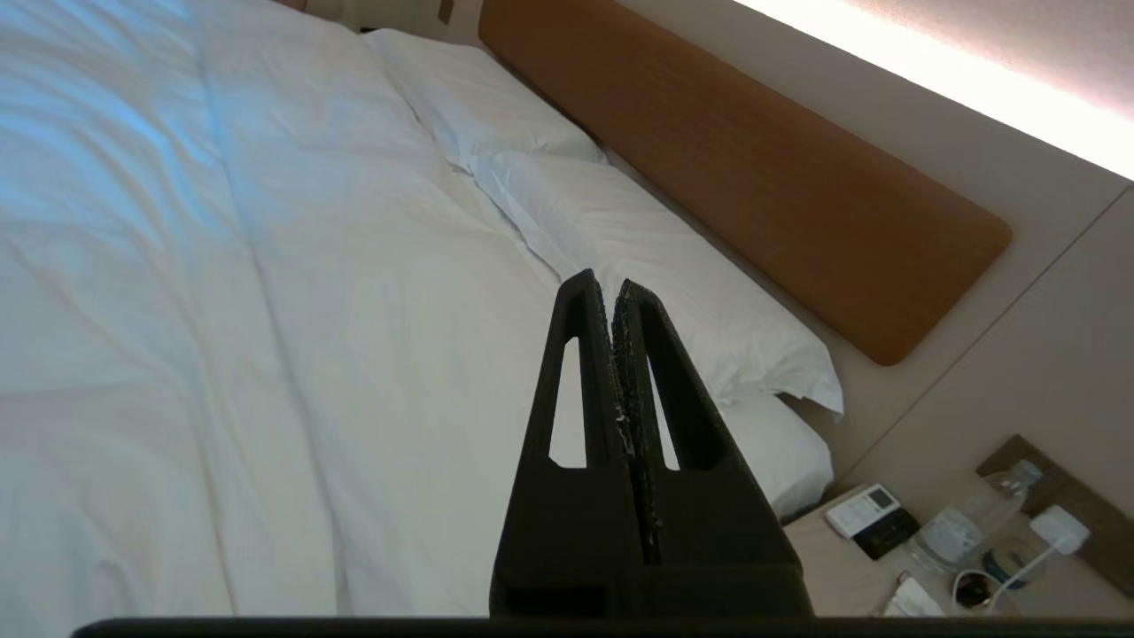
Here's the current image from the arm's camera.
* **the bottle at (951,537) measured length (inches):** 9
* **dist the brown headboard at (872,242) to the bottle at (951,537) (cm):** 52
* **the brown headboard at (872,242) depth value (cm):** 104
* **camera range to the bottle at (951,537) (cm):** 93
